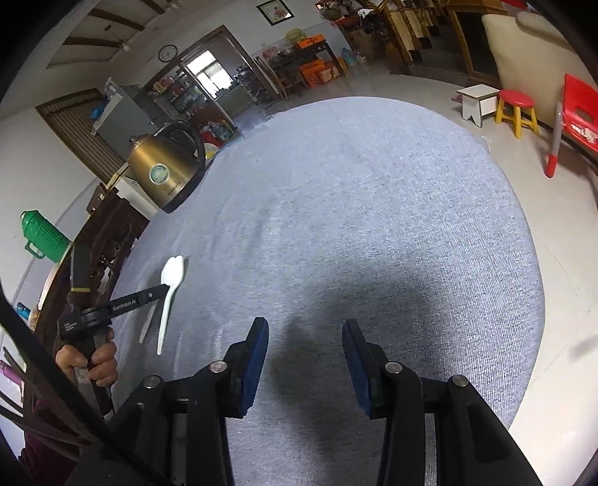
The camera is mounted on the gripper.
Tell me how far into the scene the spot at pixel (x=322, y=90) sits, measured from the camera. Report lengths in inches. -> 102.6 in
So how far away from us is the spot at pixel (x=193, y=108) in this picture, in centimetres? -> 312.7 cm
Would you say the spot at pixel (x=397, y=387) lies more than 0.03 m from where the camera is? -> yes
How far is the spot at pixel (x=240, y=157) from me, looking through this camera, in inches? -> 17.3 in
